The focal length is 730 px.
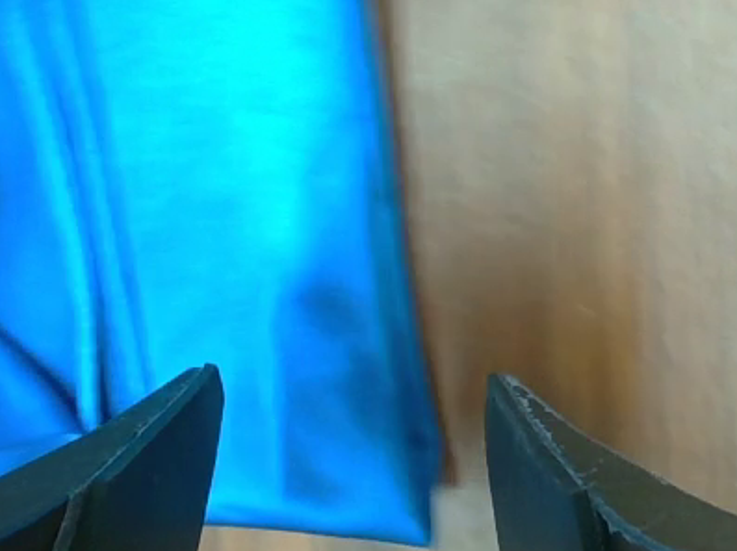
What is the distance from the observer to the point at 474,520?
17.3 centimetres

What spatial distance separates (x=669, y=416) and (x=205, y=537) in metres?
0.13

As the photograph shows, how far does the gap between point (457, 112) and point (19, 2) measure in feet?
0.39

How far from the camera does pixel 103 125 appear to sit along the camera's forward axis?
190 mm

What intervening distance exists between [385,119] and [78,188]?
0.286 feet

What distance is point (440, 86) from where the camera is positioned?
0.16m

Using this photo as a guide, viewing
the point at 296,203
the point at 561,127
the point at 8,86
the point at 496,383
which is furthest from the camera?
the point at 8,86

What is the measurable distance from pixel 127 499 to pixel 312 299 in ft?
0.29

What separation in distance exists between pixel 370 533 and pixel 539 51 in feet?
0.40

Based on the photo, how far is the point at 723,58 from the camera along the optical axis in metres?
0.14

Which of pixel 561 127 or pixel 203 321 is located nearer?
pixel 561 127

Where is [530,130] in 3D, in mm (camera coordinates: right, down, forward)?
(35, -32, 157)

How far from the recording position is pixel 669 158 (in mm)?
148

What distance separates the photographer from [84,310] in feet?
0.65

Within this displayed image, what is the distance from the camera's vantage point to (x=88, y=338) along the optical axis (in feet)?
0.65

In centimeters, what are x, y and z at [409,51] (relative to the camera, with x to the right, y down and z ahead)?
(0.9, -5.1, 16.3)

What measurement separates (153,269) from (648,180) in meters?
0.12

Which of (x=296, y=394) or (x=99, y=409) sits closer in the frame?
(x=296, y=394)

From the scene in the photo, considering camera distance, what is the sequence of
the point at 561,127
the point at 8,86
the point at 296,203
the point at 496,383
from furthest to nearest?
the point at 8,86 → the point at 296,203 → the point at 561,127 → the point at 496,383

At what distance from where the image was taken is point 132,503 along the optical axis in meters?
0.10

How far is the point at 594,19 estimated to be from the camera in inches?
5.88

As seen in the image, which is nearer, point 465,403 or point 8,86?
point 465,403

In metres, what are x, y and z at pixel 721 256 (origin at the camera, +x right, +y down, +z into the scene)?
(0.073, -0.004, 0.147)
